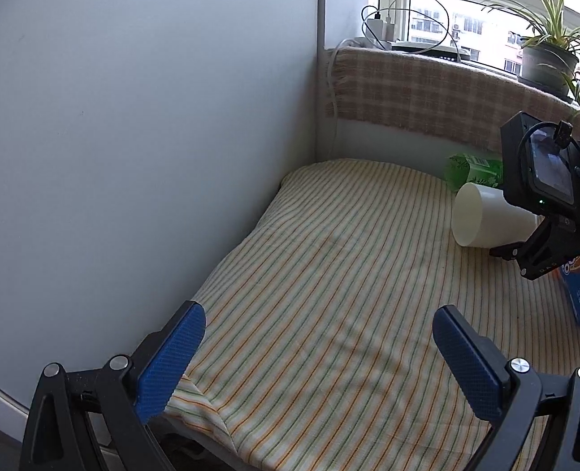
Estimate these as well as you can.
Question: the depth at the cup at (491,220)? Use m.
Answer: Around 0.223 m.

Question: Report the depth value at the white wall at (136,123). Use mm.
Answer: Around 188 mm.

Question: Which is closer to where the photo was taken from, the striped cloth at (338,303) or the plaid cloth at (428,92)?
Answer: The striped cloth.

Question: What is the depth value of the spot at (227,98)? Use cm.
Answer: Around 27.6 cm.

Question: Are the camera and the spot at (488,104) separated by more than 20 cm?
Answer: Yes.

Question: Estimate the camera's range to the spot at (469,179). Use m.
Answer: Around 0.333 m.

